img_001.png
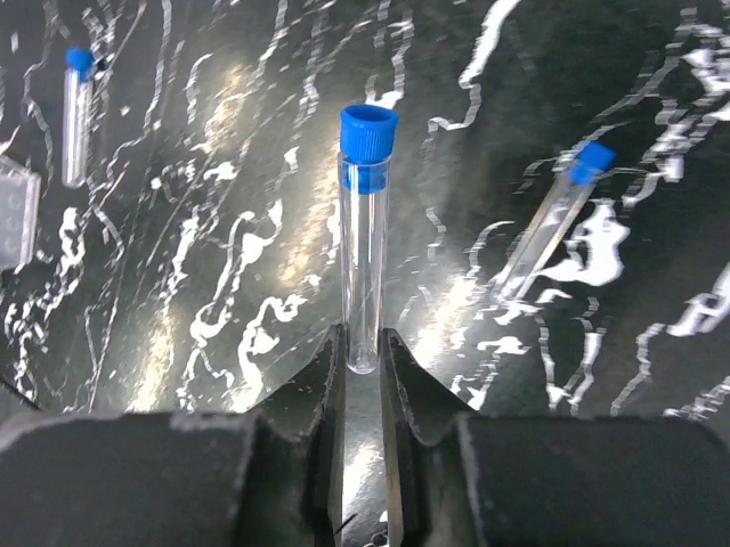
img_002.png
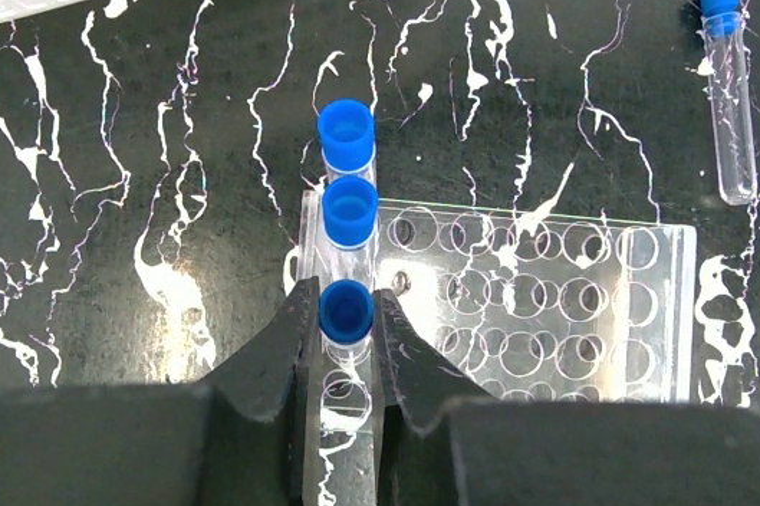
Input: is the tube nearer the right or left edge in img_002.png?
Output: Right
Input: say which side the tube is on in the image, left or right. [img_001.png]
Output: Left
